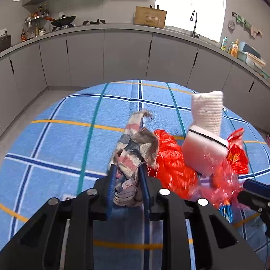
1. Which of these two is further from the camera: the white knitted tube at [207, 112], the spot at [142, 171]? Tell me briefly.
The white knitted tube at [207, 112], I'd say.
2. Which of these two is further from the camera: the white sponge block at [204, 151], the spot at [19, 114]? Tell me briefly.
The spot at [19, 114], I'd say.
3. Which of these two is further from the camera: the spot at [54, 83], the crumpled plaid rag at [136, 149]? Tell me briefly.
The spot at [54, 83], I'd say.
4. Which of these two is further from the camera: the spot at [171, 44], the spot at [212, 110]? Tell me briefly.
The spot at [171, 44], I'd say.
5. Which of these two is further from the camera: the spot at [54, 153], the spot at [225, 147]? Tell me briefly.
The spot at [54, 153], I'd say.
6. Between the crumpled plaid rag at [136, 149] and the spot at [54, 153], how far is it? Tell me briefly.
Looks like 114 mm.
7. how far is it the white knitted tube at [207, 112] to the white sponge block at [204, 151]
Tell me briefly.
Somewhere around 47 mm.
